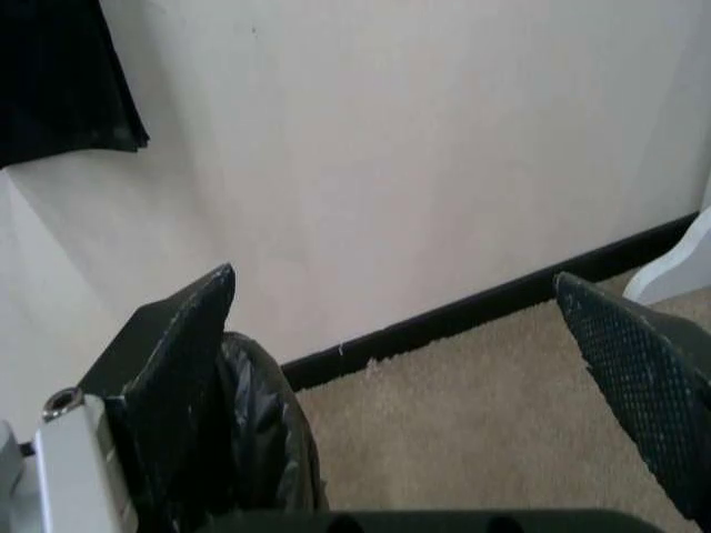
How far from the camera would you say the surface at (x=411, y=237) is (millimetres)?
550 mm
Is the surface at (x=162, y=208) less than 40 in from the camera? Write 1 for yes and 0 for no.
1
